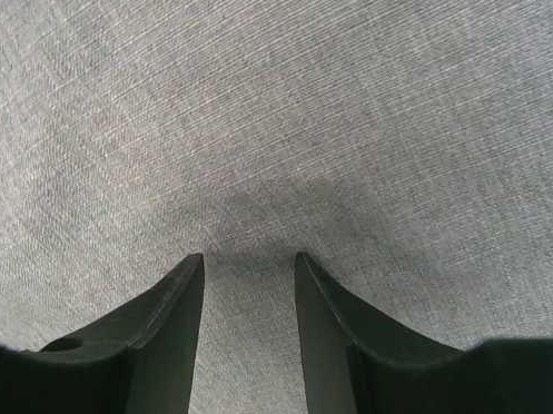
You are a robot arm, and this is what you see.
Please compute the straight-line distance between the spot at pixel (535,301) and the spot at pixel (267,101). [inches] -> About 4.3 inches.
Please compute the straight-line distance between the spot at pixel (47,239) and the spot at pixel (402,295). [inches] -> About 5.3 inches.
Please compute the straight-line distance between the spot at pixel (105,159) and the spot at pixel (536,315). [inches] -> About 6.1 inches.
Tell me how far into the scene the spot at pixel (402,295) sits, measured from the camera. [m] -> About 0.152 metres.
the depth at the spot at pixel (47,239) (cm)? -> About 16.5 centimetres.
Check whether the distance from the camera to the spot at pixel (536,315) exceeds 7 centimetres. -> Yep.
